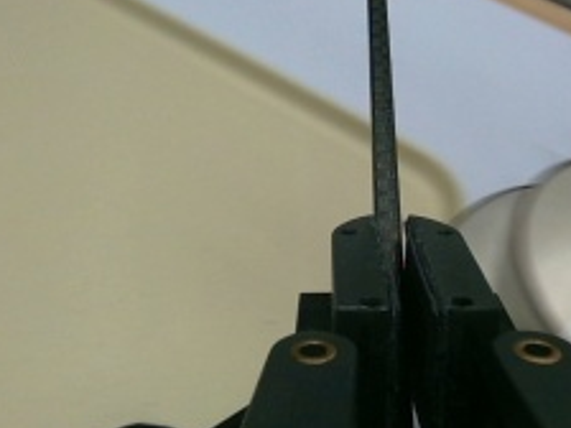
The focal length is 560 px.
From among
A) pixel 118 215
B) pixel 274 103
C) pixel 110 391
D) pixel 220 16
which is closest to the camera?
pixel 110 391

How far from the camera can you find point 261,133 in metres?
0.276

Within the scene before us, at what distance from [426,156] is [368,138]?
0.031 m

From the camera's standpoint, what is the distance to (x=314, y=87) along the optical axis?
311mm

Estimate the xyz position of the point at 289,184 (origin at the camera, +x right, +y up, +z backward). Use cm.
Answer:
(0.3, 1.3, -25.5)

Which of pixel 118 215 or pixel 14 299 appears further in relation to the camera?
pixel 118 215

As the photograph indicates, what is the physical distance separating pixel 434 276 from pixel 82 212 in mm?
182

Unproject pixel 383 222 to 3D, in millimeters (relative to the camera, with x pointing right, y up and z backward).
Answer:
(21, -2, -116)

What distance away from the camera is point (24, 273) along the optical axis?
21.1 cm

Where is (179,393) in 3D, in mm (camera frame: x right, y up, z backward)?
(-34, -59, -185)

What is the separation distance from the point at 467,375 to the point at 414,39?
32.1cm

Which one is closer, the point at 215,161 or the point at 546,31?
the point at 215,161

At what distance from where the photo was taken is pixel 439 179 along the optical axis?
26.0cm

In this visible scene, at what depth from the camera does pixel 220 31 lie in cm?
33.9

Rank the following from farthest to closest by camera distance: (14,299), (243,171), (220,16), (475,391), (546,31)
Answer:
(546,31) > (220,16) > (243,171) > (14,299) > (475,391)

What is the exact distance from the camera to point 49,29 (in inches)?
12.48

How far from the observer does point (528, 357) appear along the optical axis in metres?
0.066

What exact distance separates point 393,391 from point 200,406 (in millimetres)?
115

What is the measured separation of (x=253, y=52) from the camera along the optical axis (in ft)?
1.079

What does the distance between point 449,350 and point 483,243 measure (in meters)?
0.147

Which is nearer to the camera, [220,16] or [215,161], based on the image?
[215,161]

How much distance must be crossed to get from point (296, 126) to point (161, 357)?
0.455 ft

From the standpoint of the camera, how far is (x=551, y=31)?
38.9 cm
